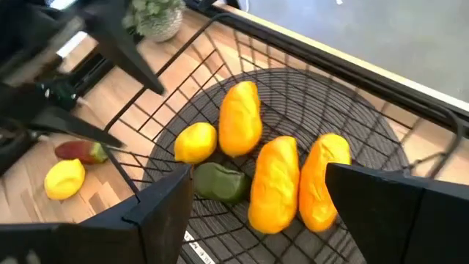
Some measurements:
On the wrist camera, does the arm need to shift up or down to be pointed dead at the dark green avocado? down
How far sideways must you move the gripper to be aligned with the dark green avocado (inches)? left by 1.3 inches
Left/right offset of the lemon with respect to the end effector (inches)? left by 2.7 inches
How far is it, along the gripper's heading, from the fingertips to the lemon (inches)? 8.3 inches
